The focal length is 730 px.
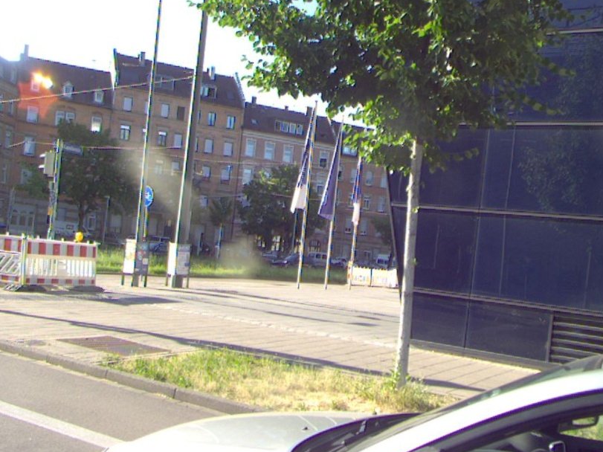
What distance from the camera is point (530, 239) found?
442 inches

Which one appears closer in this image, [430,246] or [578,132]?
[578,132]

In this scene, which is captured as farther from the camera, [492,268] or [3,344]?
[492,268]

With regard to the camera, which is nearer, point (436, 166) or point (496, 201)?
point (436, 166)

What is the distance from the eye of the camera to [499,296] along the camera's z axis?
448 inches

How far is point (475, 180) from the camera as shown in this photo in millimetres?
11817

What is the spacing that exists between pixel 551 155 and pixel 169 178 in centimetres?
6715

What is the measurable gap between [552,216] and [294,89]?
554cm

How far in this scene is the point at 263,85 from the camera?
293 inches

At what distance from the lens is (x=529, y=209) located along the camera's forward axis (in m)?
11.2

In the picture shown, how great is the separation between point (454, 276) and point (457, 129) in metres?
4.16

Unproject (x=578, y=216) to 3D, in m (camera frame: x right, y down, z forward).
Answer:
(4.13, -0.13, 10.83)

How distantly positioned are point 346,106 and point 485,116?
4.80 feet

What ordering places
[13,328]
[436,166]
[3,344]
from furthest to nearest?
1. [13,328]
2. [3,344]
3. [436,166]

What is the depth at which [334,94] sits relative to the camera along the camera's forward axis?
713cm

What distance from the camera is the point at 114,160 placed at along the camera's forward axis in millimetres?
73260

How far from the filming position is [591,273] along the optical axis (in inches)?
420

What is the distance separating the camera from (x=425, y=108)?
778 centimetres

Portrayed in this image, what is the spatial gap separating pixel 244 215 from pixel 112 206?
1386 cm

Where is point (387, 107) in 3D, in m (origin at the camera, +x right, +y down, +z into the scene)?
(0.79, -1.05, 6.84)

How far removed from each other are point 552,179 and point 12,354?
26.0ft

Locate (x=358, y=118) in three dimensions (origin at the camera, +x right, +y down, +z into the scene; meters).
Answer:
(0.64, -1.15, 8.27)

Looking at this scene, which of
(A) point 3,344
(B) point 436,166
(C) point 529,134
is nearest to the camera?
(B) point 436,166
